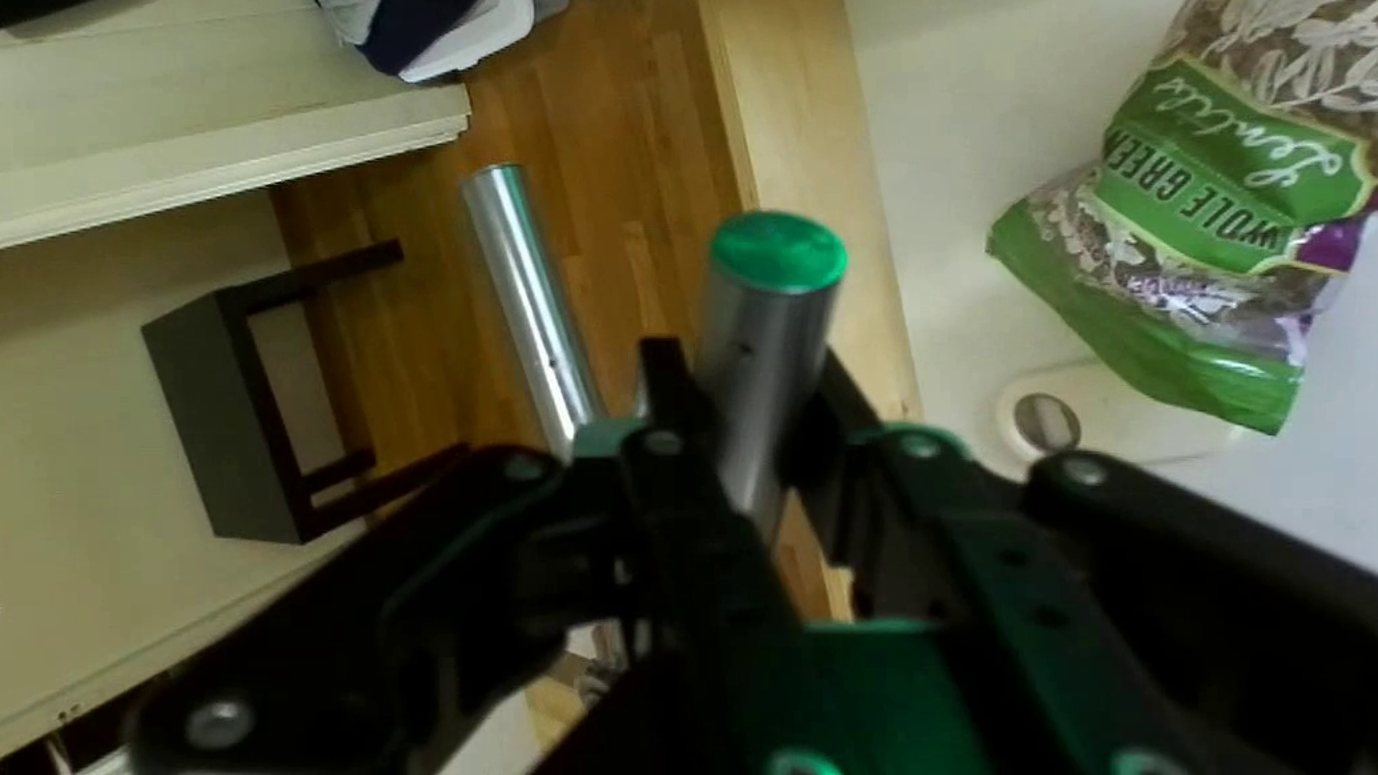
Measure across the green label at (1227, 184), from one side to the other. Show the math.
Actual size ≈ 5.5 cm
Edge pixels: (1192, 258), (1263, 109)
Apparent size = sqrt((1263 - 1192)^2 + (258 - 109)^2) = 165 px
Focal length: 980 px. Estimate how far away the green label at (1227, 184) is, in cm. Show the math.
Distance = focal length * actual size / apparent size = 980 * 5.5 / 165 = 32.7 cm
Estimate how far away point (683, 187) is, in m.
1.610
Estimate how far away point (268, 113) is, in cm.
157.7
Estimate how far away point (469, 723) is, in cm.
11.0
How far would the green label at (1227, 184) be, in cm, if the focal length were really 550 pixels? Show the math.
Distance = focal length * actual size / apparent size = 550 * 5.5 / 165 = 18.3 cm
